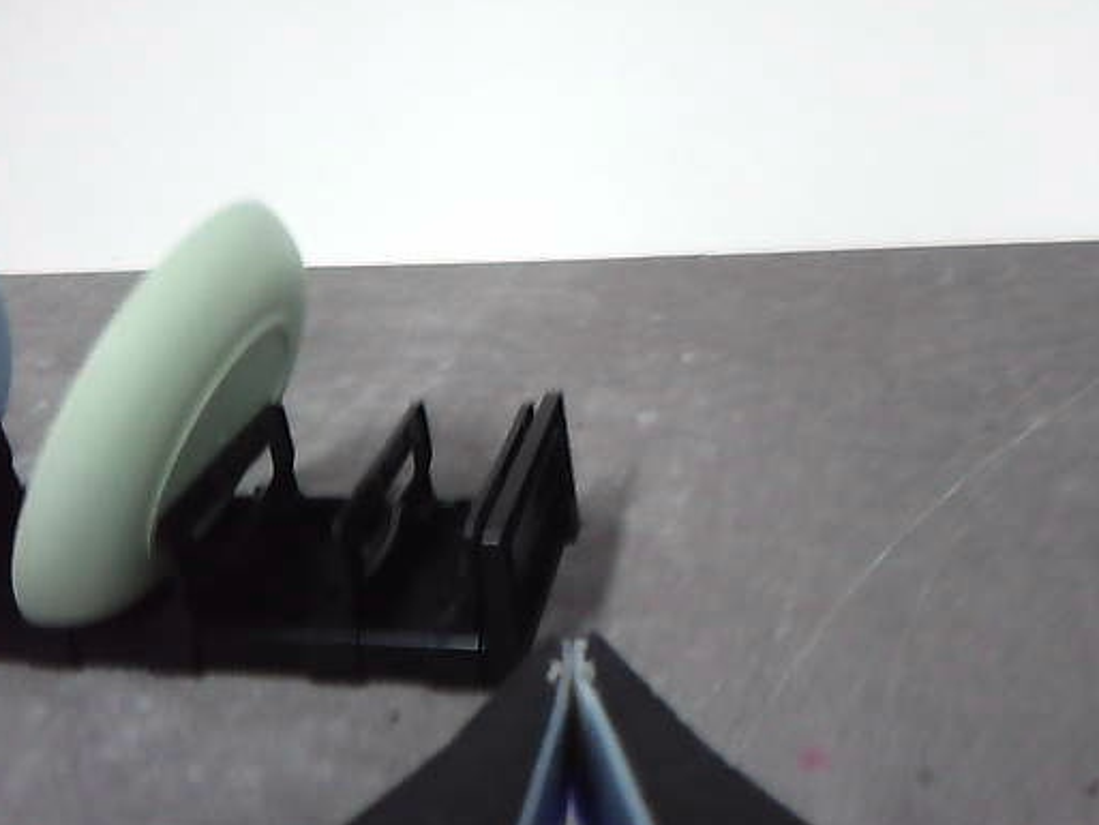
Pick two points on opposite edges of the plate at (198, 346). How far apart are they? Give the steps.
Physical size ≈ 17.7 cm
Edge pixels: (24, 616), (282, 227)
Size in pixels = √((282 − 24)² + (616 − 227)²) = 467 px
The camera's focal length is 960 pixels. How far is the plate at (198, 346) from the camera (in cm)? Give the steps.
Distance = focal length × physical size ÷ size in pixels = 960 × 17.7 ÷ 467 = 36.4 cm
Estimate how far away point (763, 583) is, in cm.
42.9
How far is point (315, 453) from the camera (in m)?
0.576
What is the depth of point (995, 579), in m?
0.415
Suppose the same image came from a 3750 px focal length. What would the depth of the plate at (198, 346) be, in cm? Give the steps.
Distance = focal length × physical size ÷ size in pixels = 3750 × 17.7 ÷ 467 = 142.1 cm
